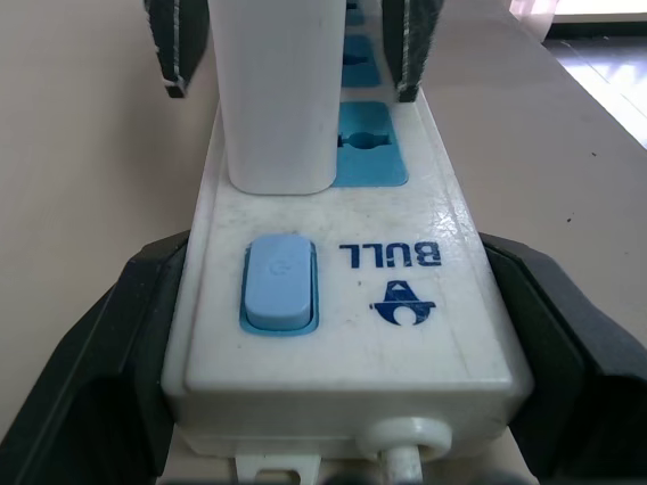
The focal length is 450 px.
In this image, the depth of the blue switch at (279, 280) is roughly 7.5 centimeters.
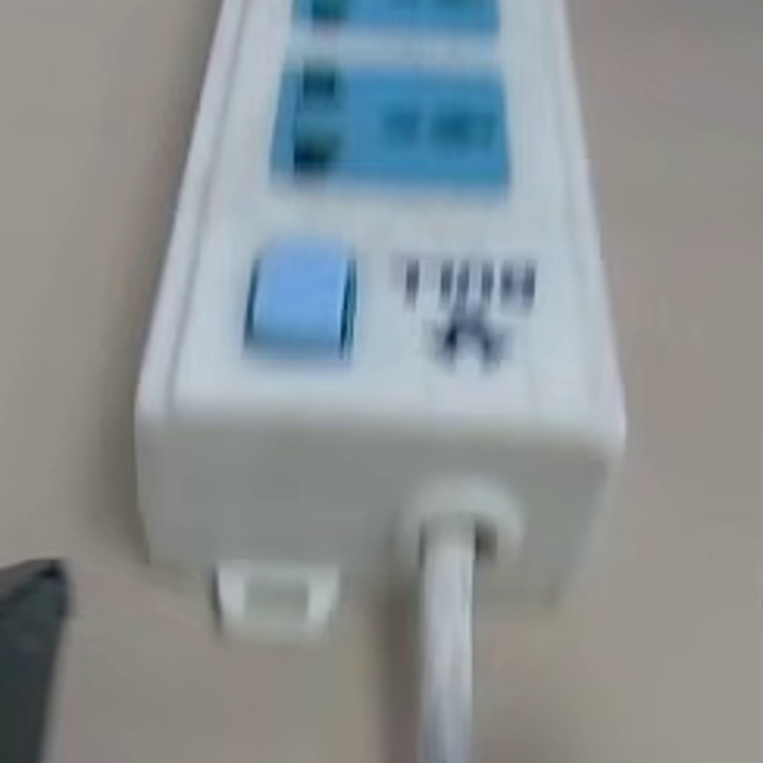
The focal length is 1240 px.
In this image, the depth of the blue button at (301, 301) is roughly 14.4 centimeters.
